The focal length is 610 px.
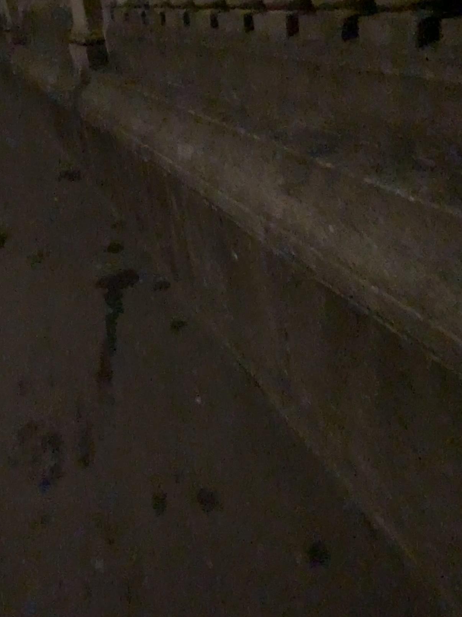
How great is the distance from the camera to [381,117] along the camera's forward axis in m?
1.26

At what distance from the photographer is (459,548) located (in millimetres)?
1125

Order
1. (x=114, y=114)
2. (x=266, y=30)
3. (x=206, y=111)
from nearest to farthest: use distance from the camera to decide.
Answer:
(x=266, y=30)
(x=206, y=111)
(x=114, y=114)

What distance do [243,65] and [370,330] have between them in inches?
39.8

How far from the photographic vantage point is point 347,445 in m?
1.42

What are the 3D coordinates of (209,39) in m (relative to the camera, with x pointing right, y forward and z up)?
(-0.07, 2.01, 0.89)

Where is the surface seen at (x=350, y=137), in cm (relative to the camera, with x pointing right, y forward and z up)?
(27, 136, 38)

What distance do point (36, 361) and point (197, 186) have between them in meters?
0.89

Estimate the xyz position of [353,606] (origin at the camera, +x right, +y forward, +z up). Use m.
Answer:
(0.25, 1.28, -0.62)

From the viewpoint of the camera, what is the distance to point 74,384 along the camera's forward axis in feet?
6.68

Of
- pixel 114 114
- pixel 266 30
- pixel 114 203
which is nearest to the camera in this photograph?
pixel 266 30

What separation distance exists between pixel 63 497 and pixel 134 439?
0.26 m

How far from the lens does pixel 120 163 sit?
2.70m

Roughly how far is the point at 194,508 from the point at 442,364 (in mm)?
827

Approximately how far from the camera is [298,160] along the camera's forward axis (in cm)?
141

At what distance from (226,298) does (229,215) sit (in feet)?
1.07

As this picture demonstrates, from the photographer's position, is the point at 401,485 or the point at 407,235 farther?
the point at 401,485

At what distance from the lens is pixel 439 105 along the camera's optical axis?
1.11 metres

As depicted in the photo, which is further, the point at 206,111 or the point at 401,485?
the point at 206,111

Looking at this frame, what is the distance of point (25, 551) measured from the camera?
1.51 m

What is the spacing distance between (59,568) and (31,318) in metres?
1.20

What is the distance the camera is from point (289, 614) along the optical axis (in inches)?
50.5

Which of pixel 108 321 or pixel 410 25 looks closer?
pixel 410 25
